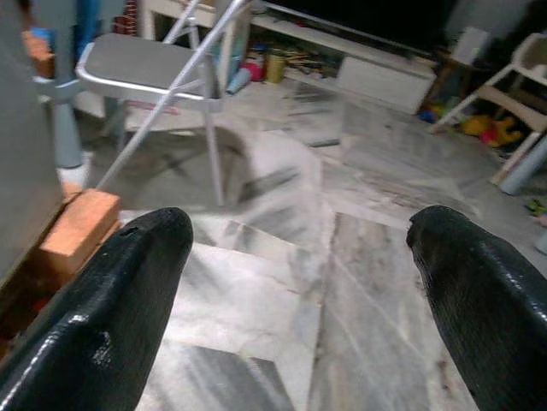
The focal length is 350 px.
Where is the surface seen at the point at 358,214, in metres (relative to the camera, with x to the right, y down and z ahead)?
(0.314, 0.048, 1.288)

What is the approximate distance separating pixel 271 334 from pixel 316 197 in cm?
58.4

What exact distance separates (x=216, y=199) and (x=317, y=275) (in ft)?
1.39

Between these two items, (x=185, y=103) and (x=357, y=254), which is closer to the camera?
(x=185, y=103)

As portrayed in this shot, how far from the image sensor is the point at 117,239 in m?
0.07

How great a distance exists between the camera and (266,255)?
1.05 m

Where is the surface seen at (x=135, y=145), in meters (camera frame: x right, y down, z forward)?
(-0.370, -0.150, 0.925)

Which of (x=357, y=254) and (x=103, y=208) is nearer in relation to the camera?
(x=103, y=208)

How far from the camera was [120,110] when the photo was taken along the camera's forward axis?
1241 mm

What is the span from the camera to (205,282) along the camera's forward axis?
3.088 ft

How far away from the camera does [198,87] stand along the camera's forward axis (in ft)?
3.02

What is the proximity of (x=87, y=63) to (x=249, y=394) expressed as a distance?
2.968 feet

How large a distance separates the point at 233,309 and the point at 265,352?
0.13 meters

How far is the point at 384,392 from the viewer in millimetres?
832

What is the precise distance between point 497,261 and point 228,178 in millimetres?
1236

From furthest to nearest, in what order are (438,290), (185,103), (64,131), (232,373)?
(64,131) → (185,103) → (232,373) → (438,290)

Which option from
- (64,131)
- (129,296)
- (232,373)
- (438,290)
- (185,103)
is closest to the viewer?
(129,296)

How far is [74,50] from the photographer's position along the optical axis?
98.5cm

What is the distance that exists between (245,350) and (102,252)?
0.84m

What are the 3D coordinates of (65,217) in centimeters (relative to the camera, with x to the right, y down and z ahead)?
(-45.9, 3.4, 76.0)

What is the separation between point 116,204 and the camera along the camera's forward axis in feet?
2.75

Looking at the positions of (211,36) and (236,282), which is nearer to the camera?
(211,36)

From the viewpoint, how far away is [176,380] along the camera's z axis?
75.6 cm
